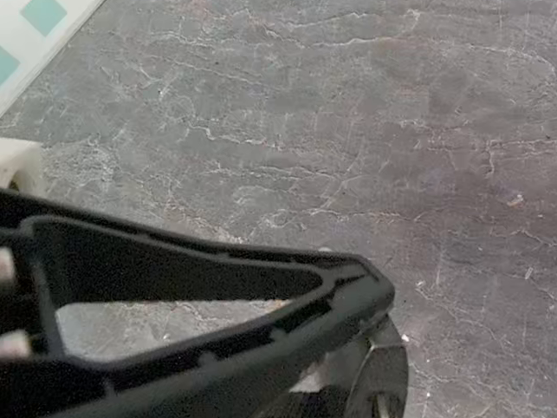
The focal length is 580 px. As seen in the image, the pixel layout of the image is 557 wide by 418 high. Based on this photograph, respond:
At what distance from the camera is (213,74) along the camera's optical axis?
1.432ft

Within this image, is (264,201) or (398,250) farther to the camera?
(264,201)

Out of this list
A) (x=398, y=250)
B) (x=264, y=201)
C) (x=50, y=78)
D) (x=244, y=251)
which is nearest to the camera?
(x=244, y=251)

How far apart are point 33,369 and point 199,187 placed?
1.048 ft

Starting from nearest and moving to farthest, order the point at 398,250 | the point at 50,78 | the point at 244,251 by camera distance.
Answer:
1. the point at 244,251
2. the point at 398,250
3. the point at 50,78

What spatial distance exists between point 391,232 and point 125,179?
19.7 centimetres

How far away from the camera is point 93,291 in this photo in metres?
0.119

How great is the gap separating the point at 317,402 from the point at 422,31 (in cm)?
29.4

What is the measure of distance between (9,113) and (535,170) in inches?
16.00

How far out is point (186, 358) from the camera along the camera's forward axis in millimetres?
90

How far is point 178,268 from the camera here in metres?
0.118

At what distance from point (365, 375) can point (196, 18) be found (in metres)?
0.402

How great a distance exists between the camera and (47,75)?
20.31 inches

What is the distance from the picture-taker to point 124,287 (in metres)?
0.119

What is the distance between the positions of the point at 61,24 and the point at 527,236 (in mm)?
486

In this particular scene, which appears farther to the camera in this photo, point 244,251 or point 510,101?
point 510,101

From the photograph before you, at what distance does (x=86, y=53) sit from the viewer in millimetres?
508

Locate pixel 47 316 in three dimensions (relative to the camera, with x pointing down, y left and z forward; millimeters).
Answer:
(15, 33, 100)

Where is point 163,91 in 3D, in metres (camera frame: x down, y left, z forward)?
(-0.079, 0.076, 0.450)

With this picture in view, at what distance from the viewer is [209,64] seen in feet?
1.455

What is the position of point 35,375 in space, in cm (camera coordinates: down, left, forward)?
(1.9, 2.8, 7.9)

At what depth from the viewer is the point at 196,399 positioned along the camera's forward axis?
84 millimetres
